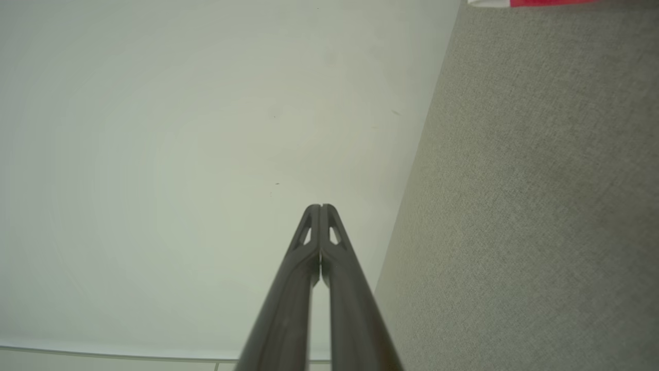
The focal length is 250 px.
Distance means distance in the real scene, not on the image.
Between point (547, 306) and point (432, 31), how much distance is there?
0.415m

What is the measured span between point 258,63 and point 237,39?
49 millimetres

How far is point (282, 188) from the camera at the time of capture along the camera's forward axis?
591 mm

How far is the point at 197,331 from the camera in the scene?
0.965 metres

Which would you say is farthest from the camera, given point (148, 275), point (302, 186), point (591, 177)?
point (148, 275)

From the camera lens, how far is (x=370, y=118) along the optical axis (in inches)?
19.37

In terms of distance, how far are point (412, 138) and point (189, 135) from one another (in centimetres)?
45.8

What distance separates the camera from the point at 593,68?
0.129 m

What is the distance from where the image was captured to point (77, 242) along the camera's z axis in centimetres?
68.3

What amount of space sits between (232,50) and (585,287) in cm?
51.6

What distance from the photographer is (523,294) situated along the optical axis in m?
0.165

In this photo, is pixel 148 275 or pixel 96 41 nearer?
pixel 96 41

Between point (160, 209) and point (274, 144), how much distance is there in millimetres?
353

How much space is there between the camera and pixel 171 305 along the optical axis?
34.39 inches

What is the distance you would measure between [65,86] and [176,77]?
223 millimetres

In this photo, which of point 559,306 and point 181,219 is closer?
point 559,306

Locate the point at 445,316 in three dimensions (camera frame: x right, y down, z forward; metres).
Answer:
(0.122, 0.139, 0.260)

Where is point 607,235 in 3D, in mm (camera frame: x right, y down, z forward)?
(138, 26, 118)

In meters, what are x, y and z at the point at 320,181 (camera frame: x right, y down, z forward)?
(-0.018, -0.006, 0.577)

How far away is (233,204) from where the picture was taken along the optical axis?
61.7cm

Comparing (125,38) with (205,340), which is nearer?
(125,38)

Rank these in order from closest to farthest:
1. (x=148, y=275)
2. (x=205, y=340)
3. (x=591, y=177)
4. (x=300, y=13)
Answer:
(x=591, y=177) < (x=300, y=13) < (x=148, y=275) < (x=205, y=340)

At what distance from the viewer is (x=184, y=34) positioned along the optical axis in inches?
16.53
